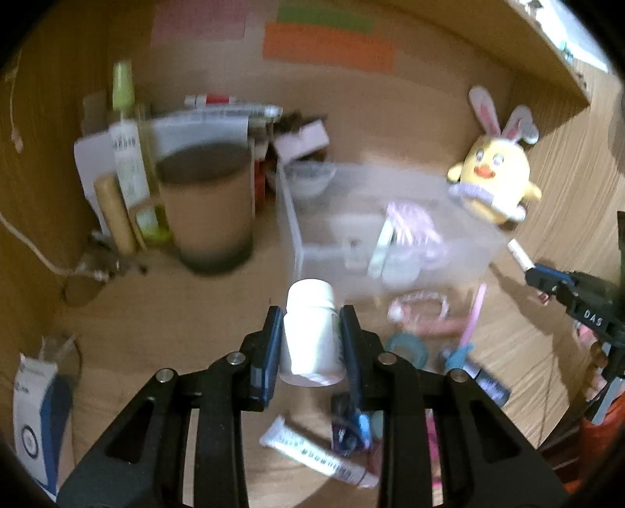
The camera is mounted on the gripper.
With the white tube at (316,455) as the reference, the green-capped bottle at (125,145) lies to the left in the picture.
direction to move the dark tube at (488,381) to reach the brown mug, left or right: left
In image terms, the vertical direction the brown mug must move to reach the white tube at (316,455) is down.
